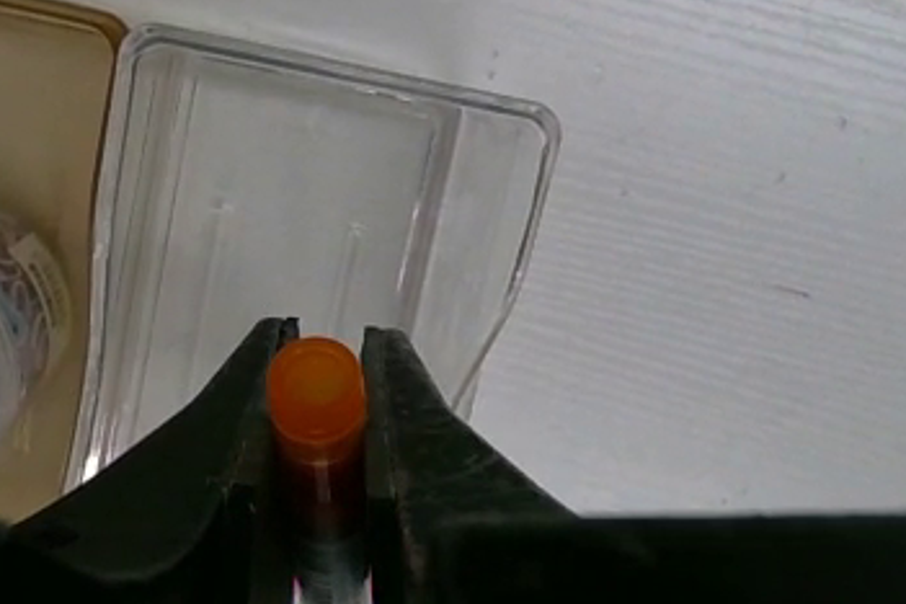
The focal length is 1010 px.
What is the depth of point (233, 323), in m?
0.254
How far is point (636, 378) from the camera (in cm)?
26.0
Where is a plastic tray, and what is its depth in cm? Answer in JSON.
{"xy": [336, 194], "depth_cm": 24.8}
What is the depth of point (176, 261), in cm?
24.9
